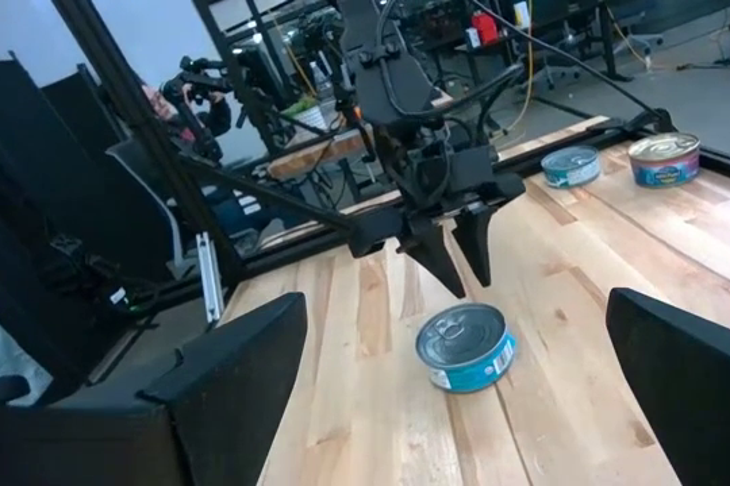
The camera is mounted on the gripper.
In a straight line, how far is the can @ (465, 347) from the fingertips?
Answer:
11.3 in.
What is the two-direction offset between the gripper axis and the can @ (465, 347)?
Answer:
Right by 0.9 in, down by 6.6 in.
